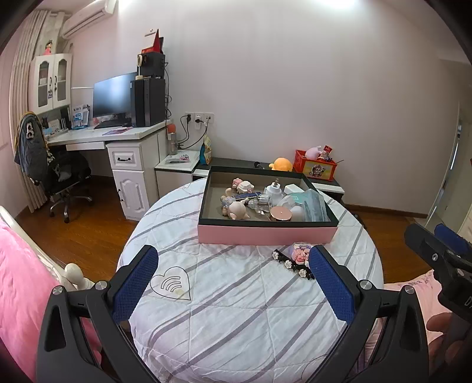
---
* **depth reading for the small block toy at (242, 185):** 47.6 cm
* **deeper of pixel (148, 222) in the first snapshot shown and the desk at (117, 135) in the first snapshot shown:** the desk at (117, 135) in the first snapshot shown
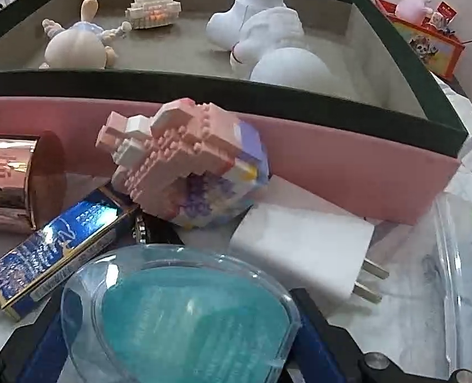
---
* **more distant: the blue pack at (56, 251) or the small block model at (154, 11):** the small block model
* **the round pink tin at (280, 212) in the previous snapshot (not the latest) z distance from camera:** 34.5 cm
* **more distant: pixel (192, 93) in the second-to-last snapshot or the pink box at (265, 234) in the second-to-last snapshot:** pixel (192, 93) in the second-to-last snapshot
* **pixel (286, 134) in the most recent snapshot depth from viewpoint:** 13.2 cm
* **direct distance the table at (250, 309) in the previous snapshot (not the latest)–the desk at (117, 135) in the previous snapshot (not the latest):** 123.5 cm
